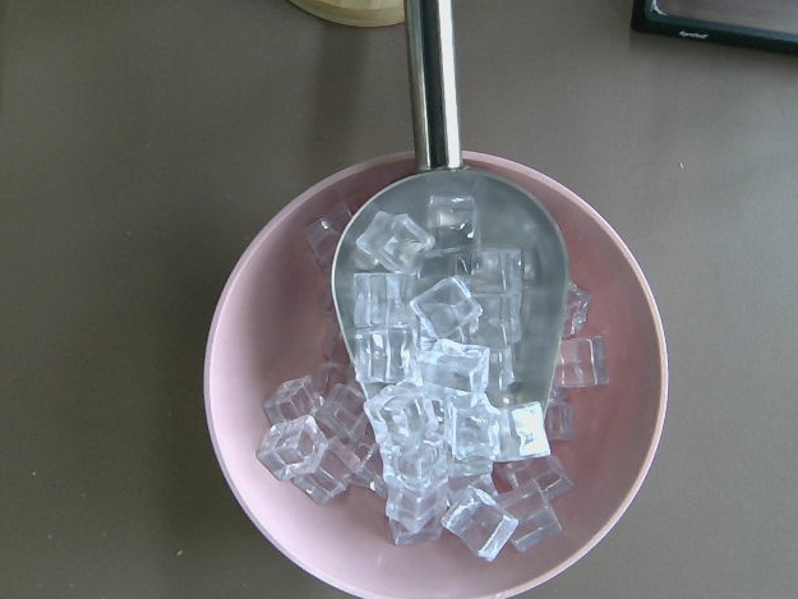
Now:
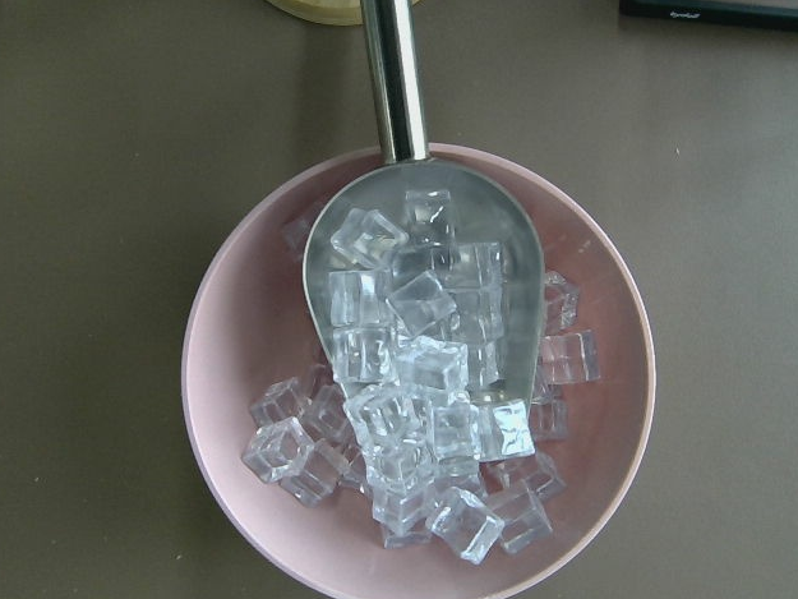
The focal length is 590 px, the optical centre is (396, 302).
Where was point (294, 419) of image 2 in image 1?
[309, 417]
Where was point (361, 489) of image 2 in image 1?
[372, 487]
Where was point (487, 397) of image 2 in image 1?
[505, 400]
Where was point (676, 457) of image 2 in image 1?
[670, 460]
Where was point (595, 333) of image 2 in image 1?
[605, 339]
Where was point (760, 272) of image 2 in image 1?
[754, 284]
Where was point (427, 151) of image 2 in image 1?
[461, 159]
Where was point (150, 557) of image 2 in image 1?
[150, 552]
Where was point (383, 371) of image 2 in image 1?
[406, 371]
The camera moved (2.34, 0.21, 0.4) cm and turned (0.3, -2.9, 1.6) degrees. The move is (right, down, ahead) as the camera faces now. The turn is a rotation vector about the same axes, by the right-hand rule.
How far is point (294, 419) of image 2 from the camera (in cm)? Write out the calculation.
In image 1: (309, 417)
Lens distortion: small
With the camera's turn undone = (309, 417) rotated by (-0.3, 2.9, -1.6) degrees = (342, 421)
Disparity in x = 342 − 294 = 48 px
Pixels from centre = 342 − 396 = -54 px
Depth = (focal length × move right − pixels from centre × move ahead) ÷ disparity = (590 × 2.34 − (-54) × 0.4) ÷ 48 = (1380.6 − (-21.6)) ÷ 48 = 1402.2 ÷ 48 = 29.2 cm
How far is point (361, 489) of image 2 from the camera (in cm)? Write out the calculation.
In image 1: (372, 487)
Lens distortion: small
With the camera's turn undone = (372, 487) rotated by (-0.3, 2.9, -1.6) degrees = (407, 490)
Disparity in x = 407 − 361 = 46 px
Pixels from centre = 407 − 396 = 11 px
Depth = (focal length × move right − pixels from centre × move ahead) ÷ disparity = (590 × 2.34 − 11 × 0.4) ÷ 46 = (1380.6 − 4.4) ÷ 46 = 1376.2 ÷ 46 = 29.9 cm
